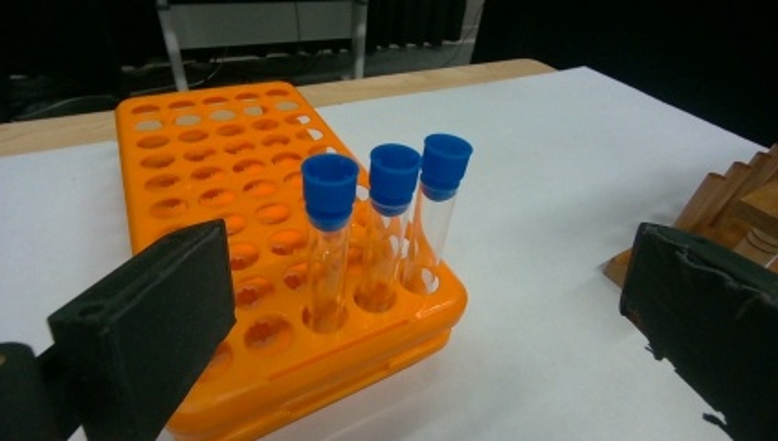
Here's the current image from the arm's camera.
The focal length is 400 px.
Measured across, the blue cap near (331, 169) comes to 1.4 cm.
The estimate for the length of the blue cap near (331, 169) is 2.2 cm.
